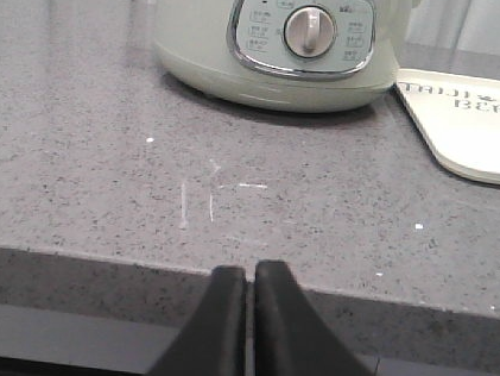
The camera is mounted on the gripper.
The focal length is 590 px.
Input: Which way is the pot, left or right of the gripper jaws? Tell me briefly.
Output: I'm going with right.
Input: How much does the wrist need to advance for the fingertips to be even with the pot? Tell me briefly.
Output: Something like 36.5 centimeters.
